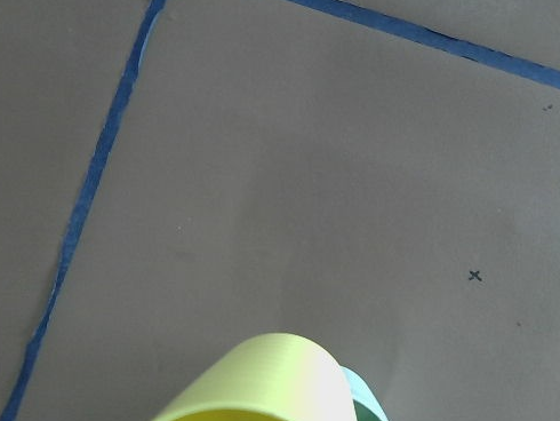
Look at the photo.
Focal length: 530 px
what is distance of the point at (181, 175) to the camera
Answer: 326 millimetres
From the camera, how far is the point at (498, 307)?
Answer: 300 millimetres
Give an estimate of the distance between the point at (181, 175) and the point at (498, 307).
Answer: 205 millimetres
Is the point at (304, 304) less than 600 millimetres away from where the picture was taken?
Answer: yes
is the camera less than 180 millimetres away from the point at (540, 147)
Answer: no
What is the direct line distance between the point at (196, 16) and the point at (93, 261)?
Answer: 162 millimetres
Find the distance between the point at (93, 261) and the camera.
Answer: 331 millimetres
